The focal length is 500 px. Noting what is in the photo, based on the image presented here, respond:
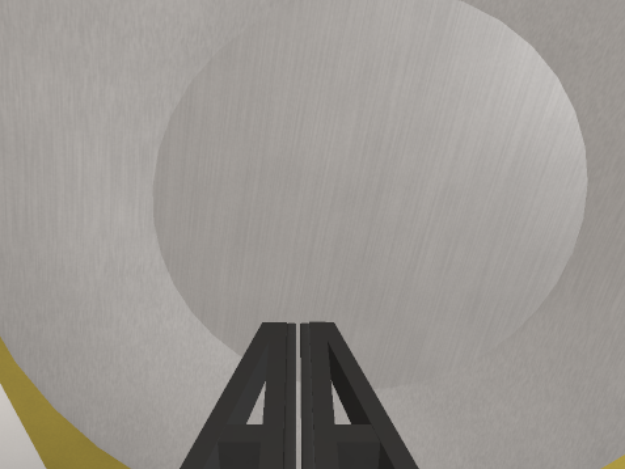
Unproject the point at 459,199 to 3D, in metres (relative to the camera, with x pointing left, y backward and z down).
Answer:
(-0.038, -0.133, -0.009)

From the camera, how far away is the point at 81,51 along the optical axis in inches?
4.21

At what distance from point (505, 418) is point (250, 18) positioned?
13.3cm

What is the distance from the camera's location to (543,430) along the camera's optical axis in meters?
0.154

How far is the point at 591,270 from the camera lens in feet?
0.461

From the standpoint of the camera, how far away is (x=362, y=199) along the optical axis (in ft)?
0.435

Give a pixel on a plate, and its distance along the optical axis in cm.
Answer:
(350, 165), 12.9 cm

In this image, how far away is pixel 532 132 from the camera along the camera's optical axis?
0.414ft

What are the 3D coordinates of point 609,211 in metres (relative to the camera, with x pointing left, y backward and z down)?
(-0.077, -0.133, -0.006)

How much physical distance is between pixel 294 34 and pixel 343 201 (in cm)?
4.3

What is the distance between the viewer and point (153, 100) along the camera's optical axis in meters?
0.118

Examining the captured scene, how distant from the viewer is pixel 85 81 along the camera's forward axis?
0.364ft

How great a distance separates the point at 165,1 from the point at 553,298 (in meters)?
0.127

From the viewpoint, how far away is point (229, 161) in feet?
0.418
